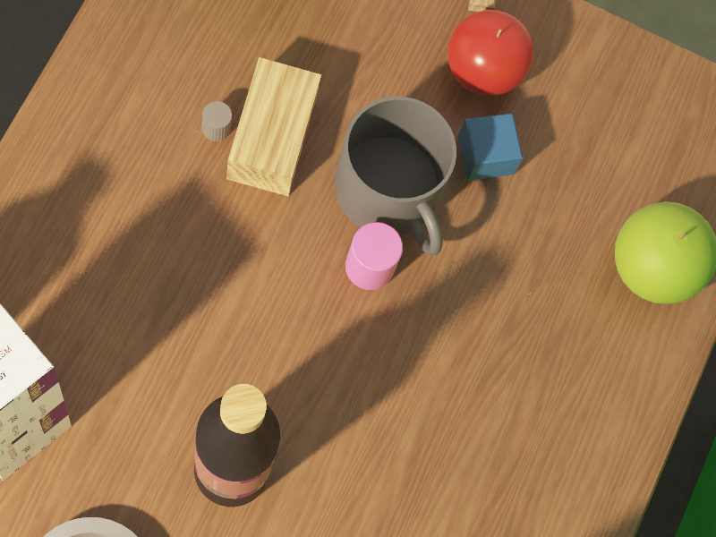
| the cube near (x=490, y=147) → the cap near (x=217, y=121) length (metres) | 0.23 |
| the cube near (x=490, y=147) z-depth (metres) | 1.35 |
| lens-to-block near (x=273, y=126) distance (metres) | 1.33 |
| pixel (x=152, y=498) z distance from camera (metres) | 1.28 |
| the mug near (x=396, y=166) distance to camera (metres) | 1.38 |
